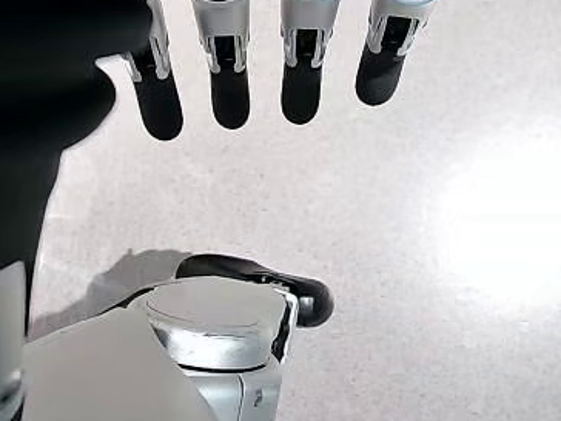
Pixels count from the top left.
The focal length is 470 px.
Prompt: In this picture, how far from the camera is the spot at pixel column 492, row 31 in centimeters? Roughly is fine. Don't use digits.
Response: Sixty-two centimetres.

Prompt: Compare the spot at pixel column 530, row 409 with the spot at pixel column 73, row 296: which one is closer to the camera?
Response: The spot at pixel column 530, row 409.

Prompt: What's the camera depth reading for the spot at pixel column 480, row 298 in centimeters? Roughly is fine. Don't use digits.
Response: Fifty-eight centimetres.

